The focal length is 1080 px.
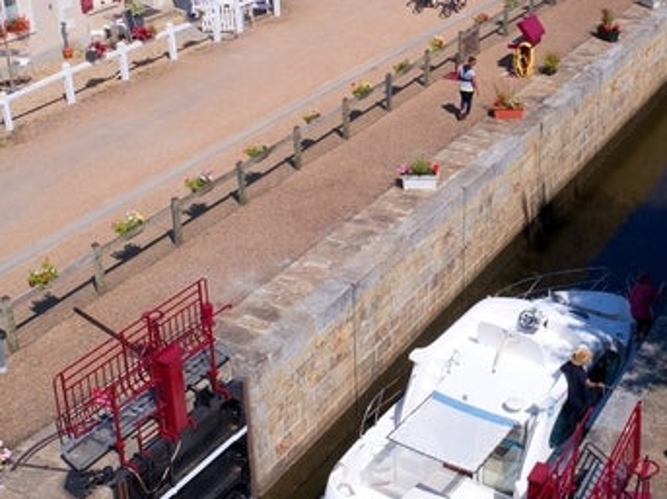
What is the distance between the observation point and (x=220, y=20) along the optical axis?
2626 centimetres

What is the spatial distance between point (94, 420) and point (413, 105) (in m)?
12.2

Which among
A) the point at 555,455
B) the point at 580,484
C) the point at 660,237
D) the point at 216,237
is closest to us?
the point at 580,484

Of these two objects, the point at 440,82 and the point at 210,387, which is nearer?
the point at 210,387

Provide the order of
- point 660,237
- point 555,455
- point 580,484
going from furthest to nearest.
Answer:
point 660,237, point 555,455, point 580,484

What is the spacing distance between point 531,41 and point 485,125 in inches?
136

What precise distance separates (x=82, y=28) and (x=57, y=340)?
46.1ft

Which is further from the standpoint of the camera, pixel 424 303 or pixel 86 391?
pixel 424 303

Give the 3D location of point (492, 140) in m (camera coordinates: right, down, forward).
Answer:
(3.00, -2.05, 20.14)

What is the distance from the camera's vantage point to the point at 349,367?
52.4 feet

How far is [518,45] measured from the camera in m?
23.8

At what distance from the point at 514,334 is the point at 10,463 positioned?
7.02 metres

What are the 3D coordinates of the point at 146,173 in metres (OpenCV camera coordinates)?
(-3.34, -1.36, 19.27)

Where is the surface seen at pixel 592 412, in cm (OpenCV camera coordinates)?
(356, 224, 1487)

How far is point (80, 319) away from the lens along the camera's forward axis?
14729 mm

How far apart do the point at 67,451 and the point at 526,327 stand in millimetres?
7027

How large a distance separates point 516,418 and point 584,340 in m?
2.35

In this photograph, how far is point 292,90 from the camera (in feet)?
76.0

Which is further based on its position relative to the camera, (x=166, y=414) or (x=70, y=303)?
(x=70, y=303)

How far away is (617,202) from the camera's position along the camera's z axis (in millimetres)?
23499

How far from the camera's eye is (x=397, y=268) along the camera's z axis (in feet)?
54.6

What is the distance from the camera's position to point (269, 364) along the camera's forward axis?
13.8 m

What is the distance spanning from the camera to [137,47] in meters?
23.9
